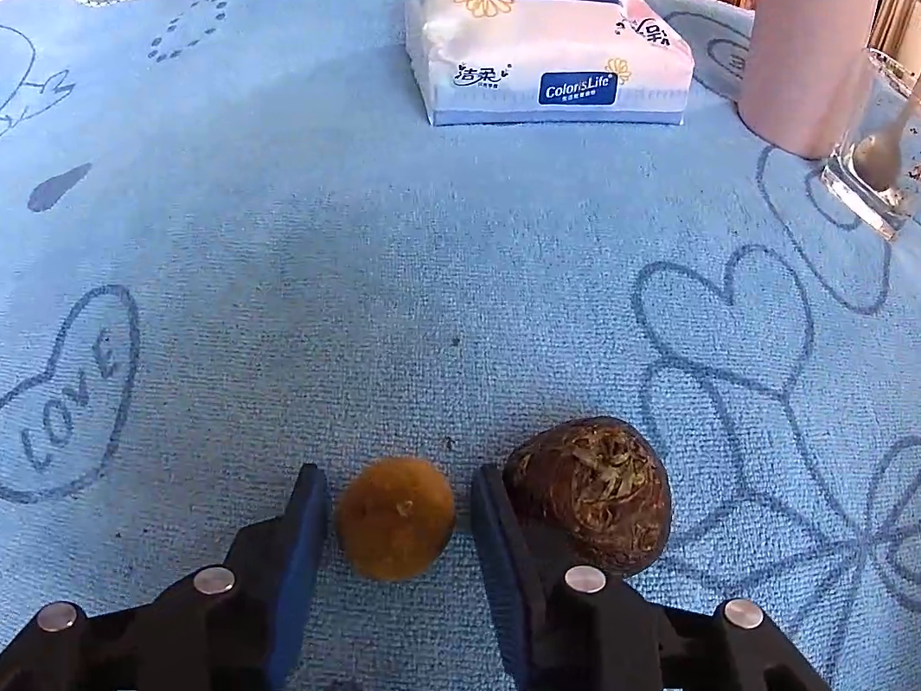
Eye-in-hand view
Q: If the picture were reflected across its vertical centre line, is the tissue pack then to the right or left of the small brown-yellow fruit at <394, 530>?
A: Left.
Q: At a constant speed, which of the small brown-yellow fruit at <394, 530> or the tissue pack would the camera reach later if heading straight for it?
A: The tissue pack.
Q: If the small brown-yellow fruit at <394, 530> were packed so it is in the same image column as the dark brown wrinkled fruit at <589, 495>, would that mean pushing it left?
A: No.
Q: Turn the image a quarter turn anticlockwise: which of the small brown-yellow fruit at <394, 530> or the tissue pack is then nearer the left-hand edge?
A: The tissue pack.
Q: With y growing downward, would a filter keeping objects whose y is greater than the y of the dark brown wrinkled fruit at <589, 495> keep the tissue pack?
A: No.
